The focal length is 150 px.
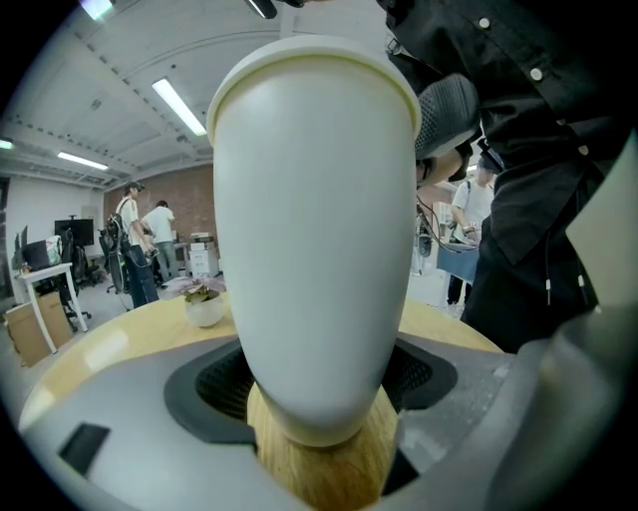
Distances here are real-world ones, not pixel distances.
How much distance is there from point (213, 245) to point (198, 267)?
60.1 centimetres

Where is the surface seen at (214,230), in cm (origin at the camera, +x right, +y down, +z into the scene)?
(-236.4, -60.4, 301.4)

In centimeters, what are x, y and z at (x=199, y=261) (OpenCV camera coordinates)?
(-234.2, 10.6, 252.5)

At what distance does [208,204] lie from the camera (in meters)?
2.88

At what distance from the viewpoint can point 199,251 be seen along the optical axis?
250.9cm

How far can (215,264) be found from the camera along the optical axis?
293.8cm

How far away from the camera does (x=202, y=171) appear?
8.886 ft

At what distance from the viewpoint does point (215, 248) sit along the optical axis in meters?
2.97

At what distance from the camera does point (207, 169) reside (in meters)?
2.73

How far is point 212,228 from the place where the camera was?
9.830 ft

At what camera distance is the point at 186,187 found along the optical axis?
267.0 centimetres

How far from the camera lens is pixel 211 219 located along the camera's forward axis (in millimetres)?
2961

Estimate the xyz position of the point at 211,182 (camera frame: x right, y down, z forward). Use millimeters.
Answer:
(-2438, -1697, 2814)
